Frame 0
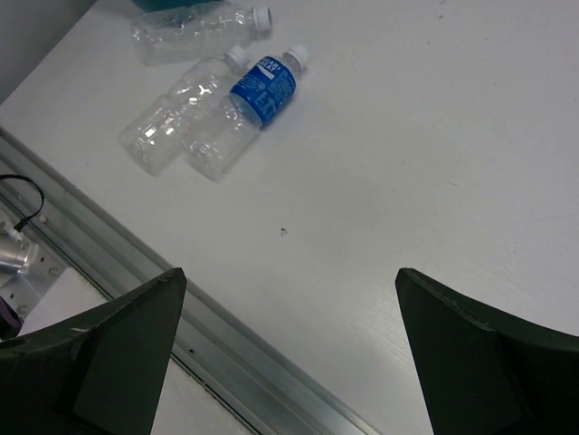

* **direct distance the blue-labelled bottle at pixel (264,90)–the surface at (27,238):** 39 cm
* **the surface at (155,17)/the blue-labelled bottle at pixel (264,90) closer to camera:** the blue-labelled bottle at pixel (264,90)
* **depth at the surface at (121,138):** 53 cm
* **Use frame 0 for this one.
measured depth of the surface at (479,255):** 38 cm
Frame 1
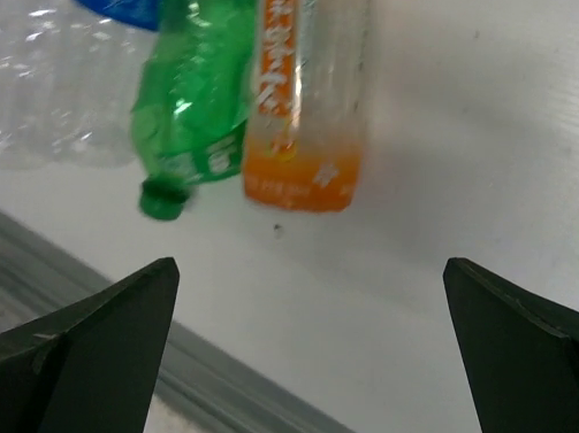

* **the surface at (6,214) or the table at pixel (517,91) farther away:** the surface at (6,214)
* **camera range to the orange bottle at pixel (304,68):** 21 cm
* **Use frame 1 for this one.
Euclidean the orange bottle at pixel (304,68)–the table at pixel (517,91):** 11 cm
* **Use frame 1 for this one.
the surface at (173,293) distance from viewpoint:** 15 cm
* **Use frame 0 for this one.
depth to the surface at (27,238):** 49 cm
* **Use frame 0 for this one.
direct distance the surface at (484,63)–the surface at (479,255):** 26 cm
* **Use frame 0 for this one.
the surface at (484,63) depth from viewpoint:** 46 cm
